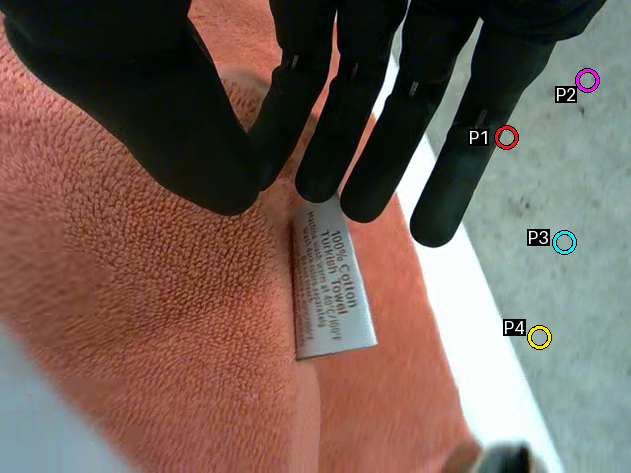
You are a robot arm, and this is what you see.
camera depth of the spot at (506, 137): 47cm.
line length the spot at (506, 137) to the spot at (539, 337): 24cm.
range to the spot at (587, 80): 42cm.
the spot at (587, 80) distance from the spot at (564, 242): 18cm.
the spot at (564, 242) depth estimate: 44cm.
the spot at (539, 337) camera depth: 45cm.
